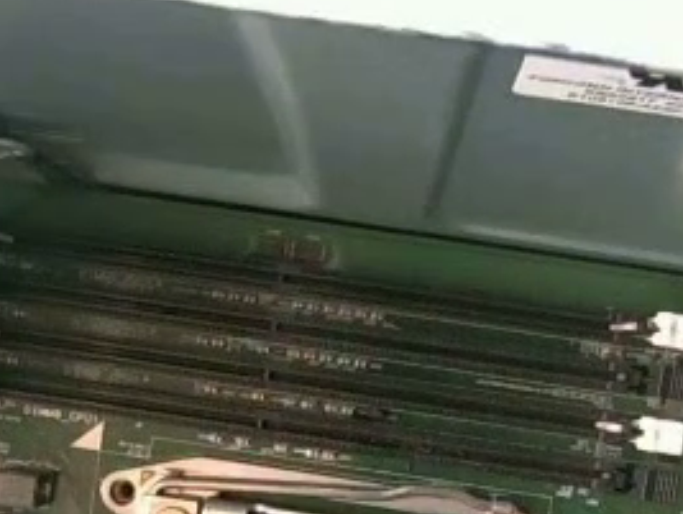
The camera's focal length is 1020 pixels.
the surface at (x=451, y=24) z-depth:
71 mm
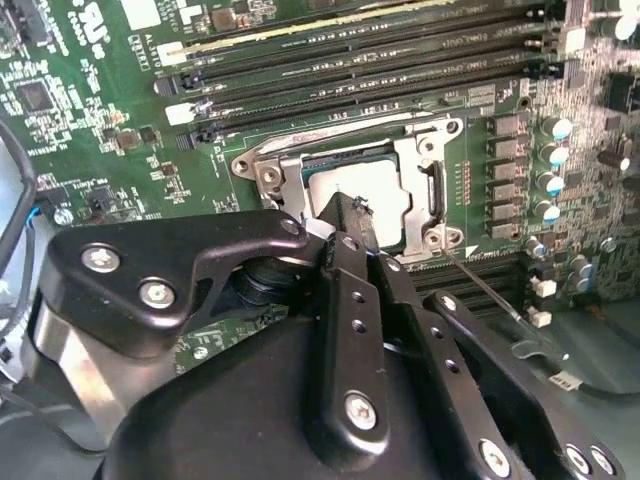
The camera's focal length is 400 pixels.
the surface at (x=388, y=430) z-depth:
62 mm
